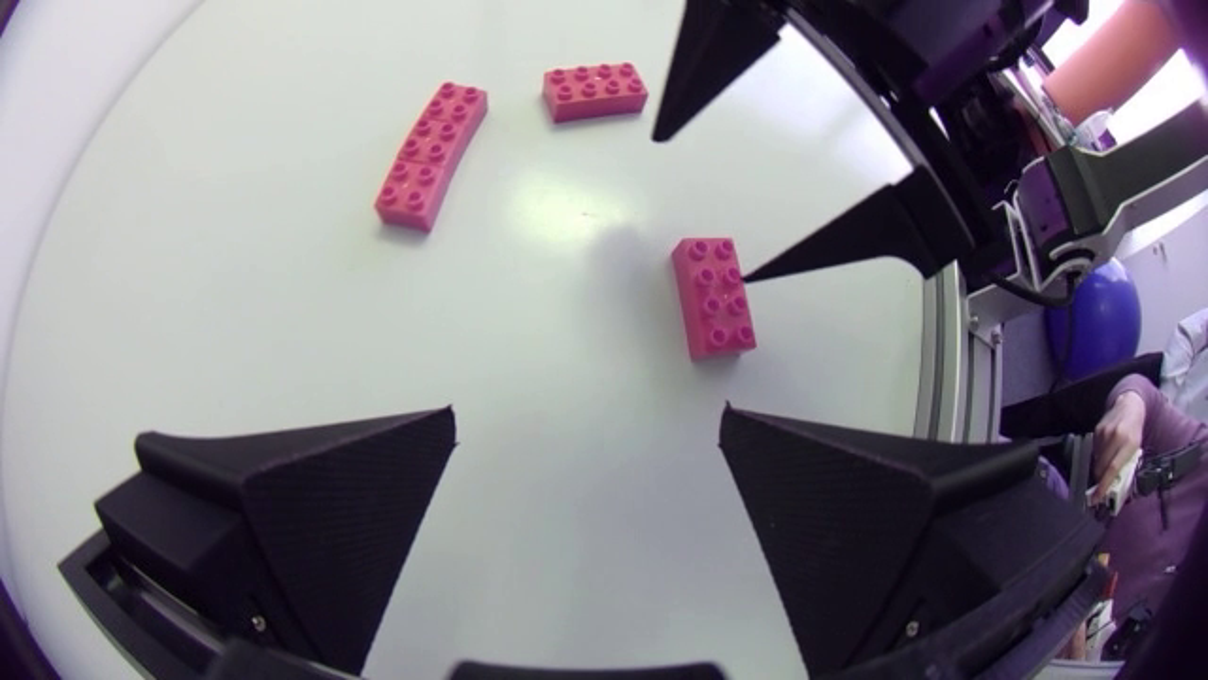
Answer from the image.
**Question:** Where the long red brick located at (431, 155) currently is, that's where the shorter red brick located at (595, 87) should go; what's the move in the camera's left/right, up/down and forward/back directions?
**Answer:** 9.1 centimeters to the left / 5.4 centimeters down / 2.9 centimeters back

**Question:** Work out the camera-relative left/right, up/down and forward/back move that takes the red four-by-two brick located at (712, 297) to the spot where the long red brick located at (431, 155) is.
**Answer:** 14.9 centimeters to the left / 7.8 centimeters up / 0.3 centimeters forward

